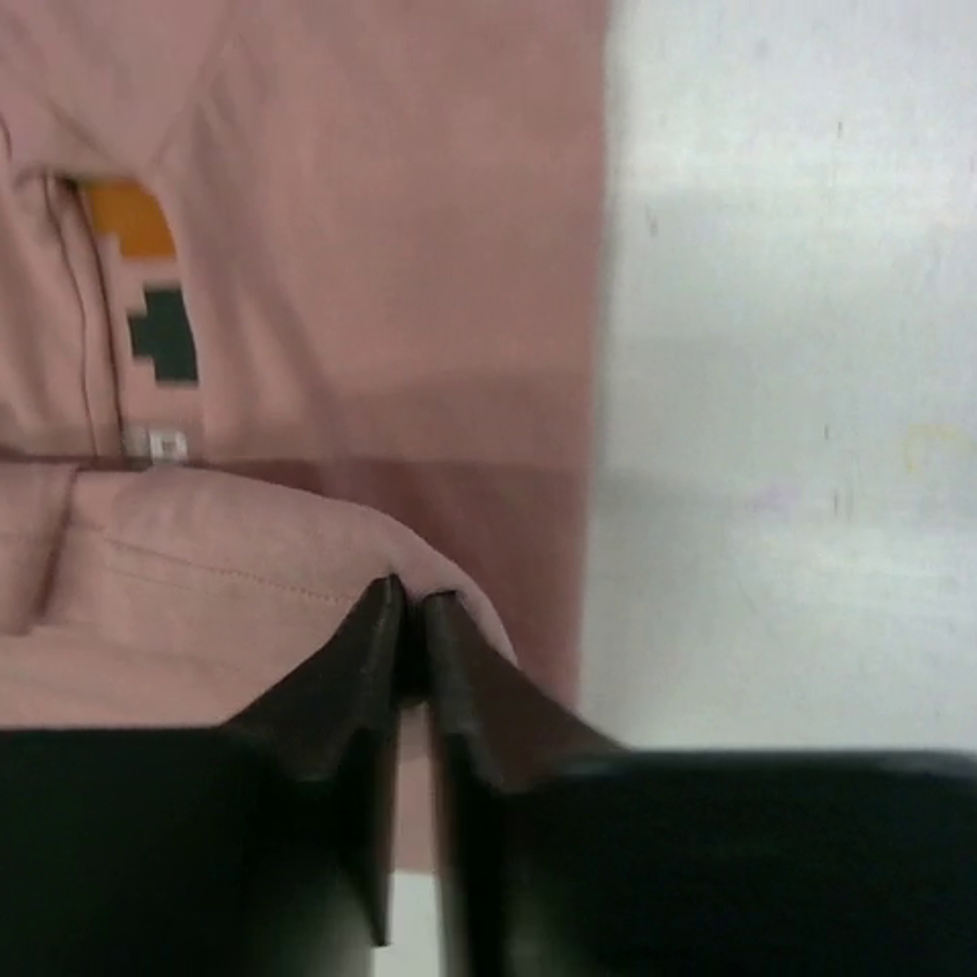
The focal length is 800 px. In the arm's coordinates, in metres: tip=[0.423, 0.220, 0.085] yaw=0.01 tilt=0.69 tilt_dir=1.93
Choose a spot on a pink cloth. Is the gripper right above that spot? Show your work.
Pink cloth: pixel (373, 174)
Where the gripper would land: (411, 597)
Gap right in the picture ~ -0.025 m
Gap up in the picture ~ 0.083 m
Picture right, in the arm's axes = (cos(yaw), sin(yaw)) = (cos(0.01), sin(0.01)) = (1.000, 0.010)
Picture up, in the arm's axes = (-sin(yaw), cos(yaw)) = (-0.010, 1.000)
Move = gap right * picture right + gap up * picture up = -0.025 * (1.000, 0.010) + 0.083 * (-0.010, 1.000) = (-0.026, 0.083) m
New position = tip + move = (0.423, 0.220) + (-0.026, 0.083) = (0.397, 0.303) m
Distance to move = sqrt((-0.026)**2 + 0.083**2) = 0.087 m
Lined up (within 0.02 m)? 0.087 >= 0.02, so no
